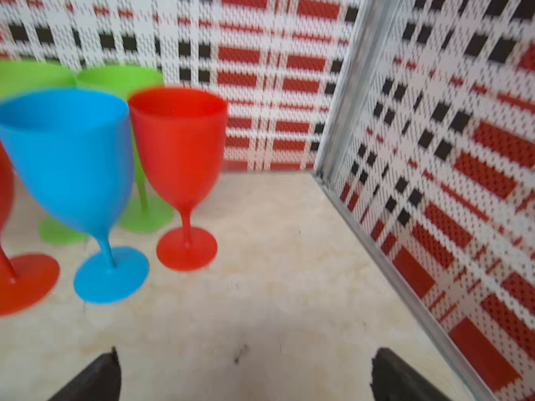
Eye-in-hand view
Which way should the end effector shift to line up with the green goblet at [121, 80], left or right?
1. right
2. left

2. left

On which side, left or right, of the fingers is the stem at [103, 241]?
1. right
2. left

2. left

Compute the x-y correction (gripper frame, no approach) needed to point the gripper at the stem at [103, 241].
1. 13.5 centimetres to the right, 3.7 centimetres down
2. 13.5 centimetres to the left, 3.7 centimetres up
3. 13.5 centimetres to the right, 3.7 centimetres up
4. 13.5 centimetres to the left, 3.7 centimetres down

4. 13.5 centimetres to the left, 3.7 centimetres down

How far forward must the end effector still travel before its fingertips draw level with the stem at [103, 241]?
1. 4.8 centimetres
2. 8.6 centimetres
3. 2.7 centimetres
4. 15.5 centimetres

4. 15.5 centimetres

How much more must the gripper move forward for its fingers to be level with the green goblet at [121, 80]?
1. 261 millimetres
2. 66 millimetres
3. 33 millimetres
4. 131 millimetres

1. 261 millimetres

